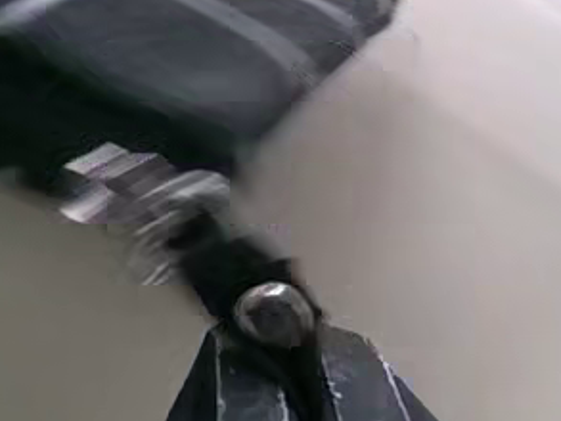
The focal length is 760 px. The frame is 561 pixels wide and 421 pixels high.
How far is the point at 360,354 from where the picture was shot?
0.08 meters

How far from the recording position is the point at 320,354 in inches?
3.05

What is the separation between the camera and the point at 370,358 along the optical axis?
0.08 metres

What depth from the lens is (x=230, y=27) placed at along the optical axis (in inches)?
5.34

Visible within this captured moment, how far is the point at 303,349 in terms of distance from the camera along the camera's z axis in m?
0.08

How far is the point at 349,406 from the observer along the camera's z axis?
0.231 ft

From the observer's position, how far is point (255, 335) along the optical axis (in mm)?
81

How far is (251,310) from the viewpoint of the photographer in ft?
0.27

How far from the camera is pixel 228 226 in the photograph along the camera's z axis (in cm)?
8.9
